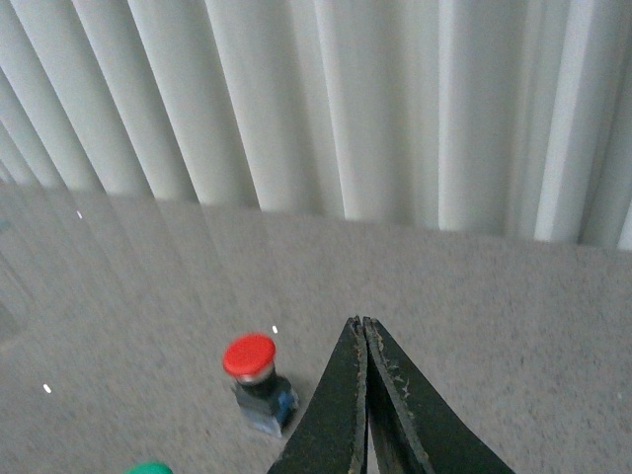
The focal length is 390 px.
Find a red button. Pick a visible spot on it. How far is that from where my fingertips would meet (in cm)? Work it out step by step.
Where the fingertips would meet: pixel (347, 330), depth ≈ 10.0 cm
Red button: pixel (249, 355), depth ≈ 27.4 cm
Forward = object depth − fingertip depth = 27.4 − 10.0 = 17.4 cm
Right of the fingertips ≈ -5.5 cm
Down from the fingertips ≈ 5.6 cm
Total distance = √(forward² + right² + down²) = √(17.4² + (-5.5)² + 5.6²) = 19.1 cm
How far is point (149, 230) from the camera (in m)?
0.66
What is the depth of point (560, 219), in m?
0.44
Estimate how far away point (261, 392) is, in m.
0.28
